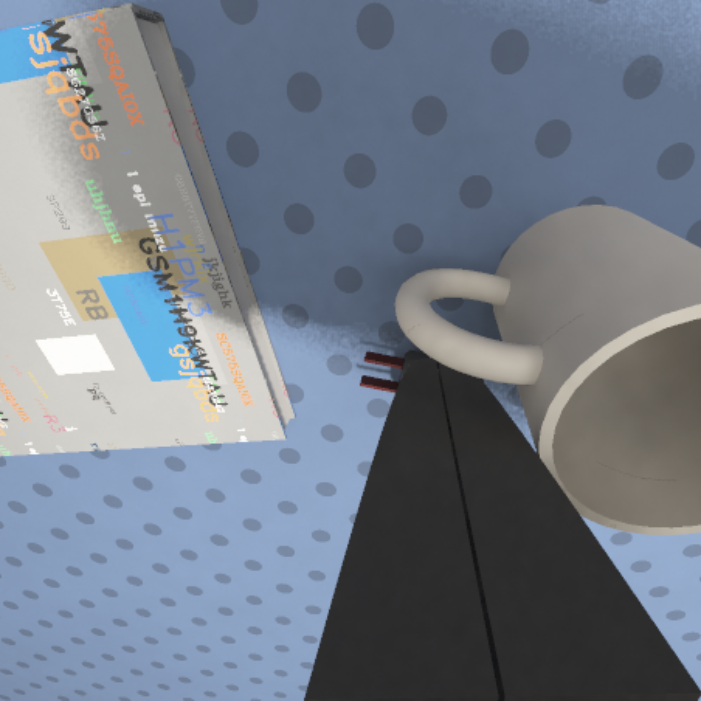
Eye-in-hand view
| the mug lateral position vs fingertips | right by 77 millimetres |
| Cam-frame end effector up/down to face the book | up |
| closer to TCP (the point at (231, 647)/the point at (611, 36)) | the point at (611, 36) |
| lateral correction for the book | left |
